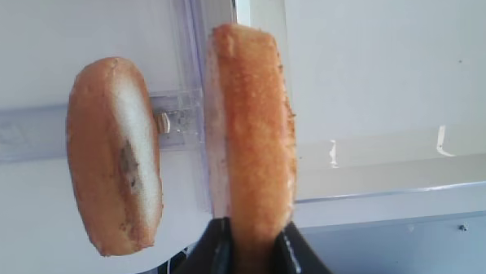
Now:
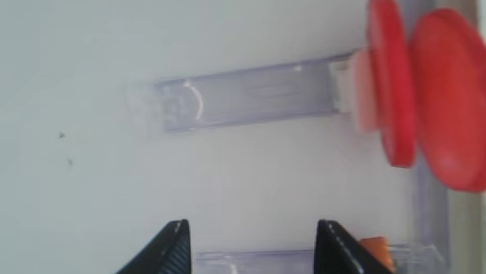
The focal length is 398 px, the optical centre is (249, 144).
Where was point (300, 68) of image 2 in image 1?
out of view
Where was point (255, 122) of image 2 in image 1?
out of view
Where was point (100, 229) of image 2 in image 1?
out of view
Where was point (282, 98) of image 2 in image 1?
out of view
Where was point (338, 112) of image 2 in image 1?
out of view
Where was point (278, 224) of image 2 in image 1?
[32, 70]
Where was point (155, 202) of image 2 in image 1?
out of view
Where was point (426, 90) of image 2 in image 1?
out of view
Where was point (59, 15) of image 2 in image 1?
out of view
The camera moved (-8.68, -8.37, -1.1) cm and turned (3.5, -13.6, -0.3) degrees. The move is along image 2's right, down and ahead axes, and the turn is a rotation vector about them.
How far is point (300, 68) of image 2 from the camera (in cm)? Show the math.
In image 1: out of view, so can't triangulate
Depth by eye: about 24.0 cm
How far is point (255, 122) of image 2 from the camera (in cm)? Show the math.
In image 1: out of view, so can't triangulate
Depth by eye: about 25.4 cm
